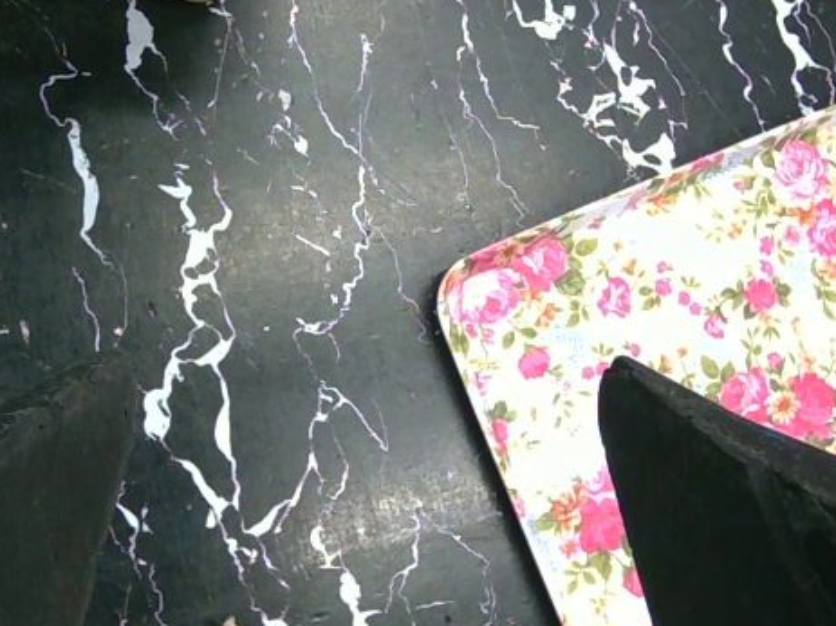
### Relative to the TCP, is the floral tray at (804, 275) off to the right? Answer yes or no.
Yes

### In the approach direction, what's the distance between the fingertips and the floral tray at (804, 275)? (Unit: centimeters) Digits only.
16.3

